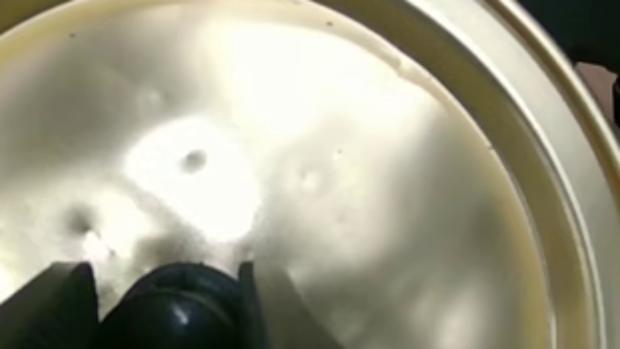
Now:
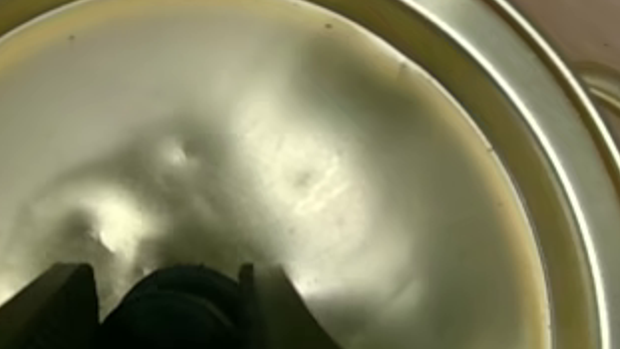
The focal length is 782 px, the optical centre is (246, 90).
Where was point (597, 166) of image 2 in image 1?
moved
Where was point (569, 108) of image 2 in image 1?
moved
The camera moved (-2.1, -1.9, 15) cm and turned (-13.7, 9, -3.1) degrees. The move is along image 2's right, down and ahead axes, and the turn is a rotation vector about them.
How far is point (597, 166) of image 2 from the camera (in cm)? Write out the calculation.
Match in image 1: it moved, so can't triangulate
Depth by eye: about 13.7 cm
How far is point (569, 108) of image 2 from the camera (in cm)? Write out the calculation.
Match in image 1: it moved, so can't triangulate
Depth by eye: about 13.8 cm
